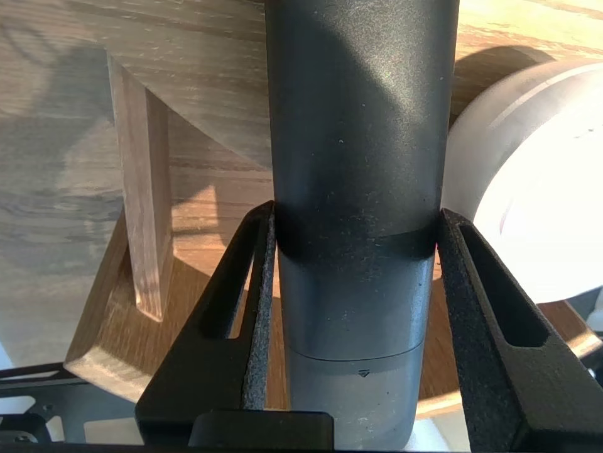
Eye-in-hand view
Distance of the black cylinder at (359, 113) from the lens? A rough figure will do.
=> 101 millimetres
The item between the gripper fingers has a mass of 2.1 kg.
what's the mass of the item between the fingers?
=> Its mass is 2.1 kg.
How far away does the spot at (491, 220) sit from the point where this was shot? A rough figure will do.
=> 122 millimetres
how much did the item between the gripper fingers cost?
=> Can't tell its price from the photo.
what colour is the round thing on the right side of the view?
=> White
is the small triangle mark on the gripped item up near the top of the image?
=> No, the triangle mark is near the bottom of the image, just below the seam line.
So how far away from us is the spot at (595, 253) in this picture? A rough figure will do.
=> 131 millimetres
